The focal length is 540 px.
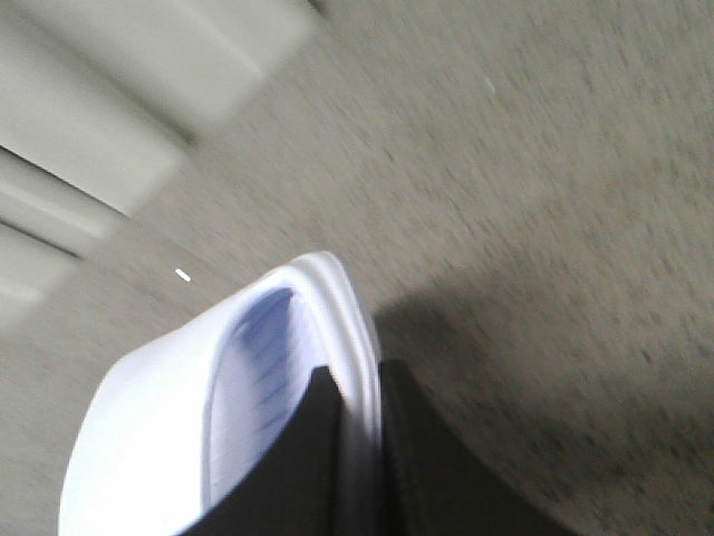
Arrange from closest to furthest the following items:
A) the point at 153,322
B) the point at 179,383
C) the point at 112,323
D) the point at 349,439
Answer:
1. the point at 349,439
2. the point at 179,383
3. the point at 153,322
4. the point at 112,323

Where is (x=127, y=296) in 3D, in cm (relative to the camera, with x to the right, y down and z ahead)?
(-19.1, 3.3, 44.9)

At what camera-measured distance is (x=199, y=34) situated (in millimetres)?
438

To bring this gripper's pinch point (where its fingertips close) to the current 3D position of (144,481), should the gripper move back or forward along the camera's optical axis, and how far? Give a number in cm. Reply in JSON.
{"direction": "forward", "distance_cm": 2.2}

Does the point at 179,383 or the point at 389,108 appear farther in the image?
the point at 389,108

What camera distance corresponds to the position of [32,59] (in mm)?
418

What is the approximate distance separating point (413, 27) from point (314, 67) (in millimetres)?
93

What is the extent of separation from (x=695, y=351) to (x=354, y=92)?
0.269 m

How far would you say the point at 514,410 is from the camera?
0.204 m

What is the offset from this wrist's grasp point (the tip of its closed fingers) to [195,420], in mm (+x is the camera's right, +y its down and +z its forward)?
(-43, 10, 22)

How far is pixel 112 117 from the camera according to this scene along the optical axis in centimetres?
46.2

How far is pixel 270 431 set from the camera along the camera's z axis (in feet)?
0.509

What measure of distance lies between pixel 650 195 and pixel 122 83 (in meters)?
0.424

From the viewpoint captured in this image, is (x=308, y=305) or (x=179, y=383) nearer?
(x=308, y=305)

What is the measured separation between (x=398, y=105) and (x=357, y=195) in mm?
64

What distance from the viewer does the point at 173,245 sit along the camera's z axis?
440mm

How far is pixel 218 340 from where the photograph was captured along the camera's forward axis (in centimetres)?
15.5

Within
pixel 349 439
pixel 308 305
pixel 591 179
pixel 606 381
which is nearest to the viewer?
pixel 349 439

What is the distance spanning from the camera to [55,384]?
1.505ft

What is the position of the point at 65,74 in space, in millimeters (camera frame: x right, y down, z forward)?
(-234, -144, 435)

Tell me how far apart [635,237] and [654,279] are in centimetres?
1.9

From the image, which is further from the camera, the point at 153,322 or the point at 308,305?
the point at 153,322

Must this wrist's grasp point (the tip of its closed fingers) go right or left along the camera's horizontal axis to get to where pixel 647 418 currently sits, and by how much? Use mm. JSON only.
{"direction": "right", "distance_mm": 91}

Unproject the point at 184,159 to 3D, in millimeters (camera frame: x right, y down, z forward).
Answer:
(-162, -89, 502)

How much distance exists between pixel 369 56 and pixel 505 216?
0.191 m

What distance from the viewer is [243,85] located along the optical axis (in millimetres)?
476

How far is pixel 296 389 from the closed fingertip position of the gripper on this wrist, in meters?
0.044
